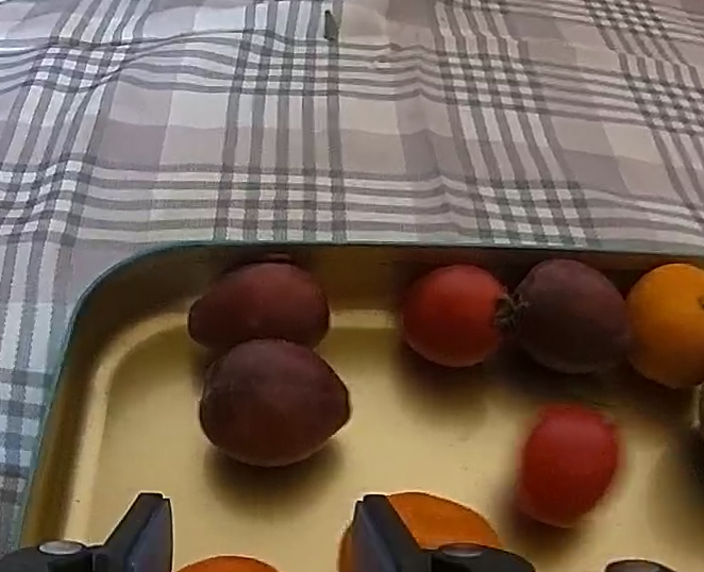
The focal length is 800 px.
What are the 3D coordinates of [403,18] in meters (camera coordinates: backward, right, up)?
(-0.400, 0.029, 0.140)

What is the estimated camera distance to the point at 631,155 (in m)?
0.344

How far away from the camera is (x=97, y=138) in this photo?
1.032 feet

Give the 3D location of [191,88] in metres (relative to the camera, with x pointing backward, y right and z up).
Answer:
(-0.345, -0.071, 0.089)

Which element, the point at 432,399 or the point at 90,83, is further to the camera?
the point at 90,83

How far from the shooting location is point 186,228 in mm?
287

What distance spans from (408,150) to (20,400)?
0.605 ft

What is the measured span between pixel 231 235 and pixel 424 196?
78mm

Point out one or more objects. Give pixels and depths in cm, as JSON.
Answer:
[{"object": "gold tray", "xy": [89, 380], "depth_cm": 24.6}]

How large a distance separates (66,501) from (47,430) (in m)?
0.025

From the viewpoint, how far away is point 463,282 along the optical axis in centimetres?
26.1

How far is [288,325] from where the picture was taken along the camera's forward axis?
249mm

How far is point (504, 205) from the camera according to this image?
0.311m

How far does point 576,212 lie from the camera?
0.311 metres

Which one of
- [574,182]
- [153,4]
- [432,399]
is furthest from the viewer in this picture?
[153,4]

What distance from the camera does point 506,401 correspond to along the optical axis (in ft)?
0.872

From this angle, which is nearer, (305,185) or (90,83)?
(305,185)

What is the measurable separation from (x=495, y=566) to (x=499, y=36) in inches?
13.90
